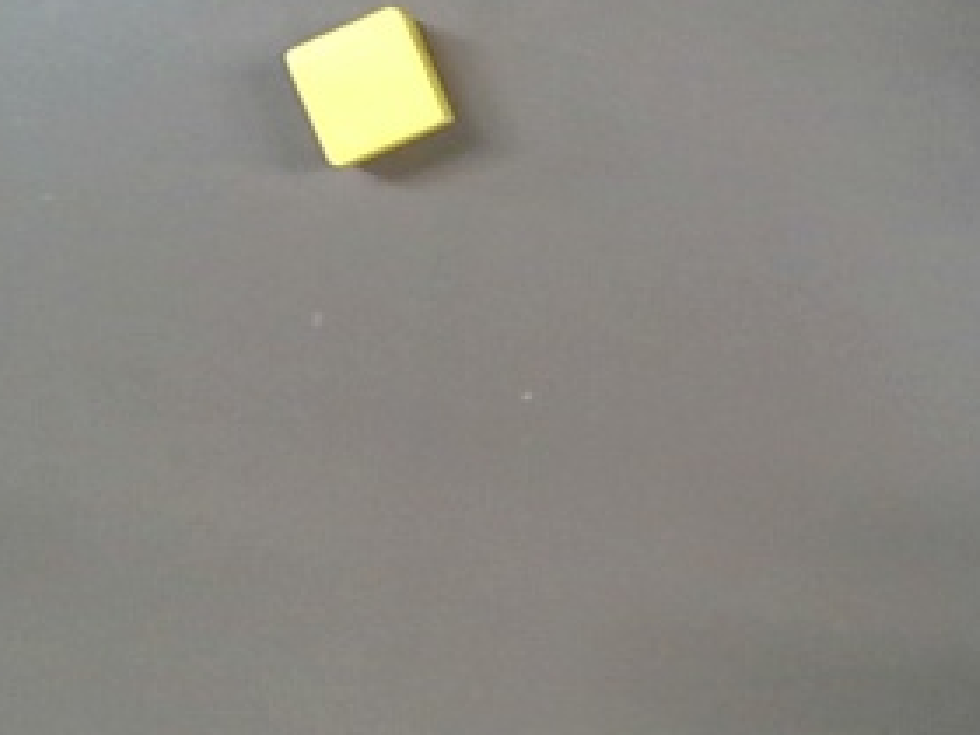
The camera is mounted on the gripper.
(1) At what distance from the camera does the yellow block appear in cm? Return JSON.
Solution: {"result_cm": 53.5}
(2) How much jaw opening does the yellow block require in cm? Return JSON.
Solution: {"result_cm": 5.3}
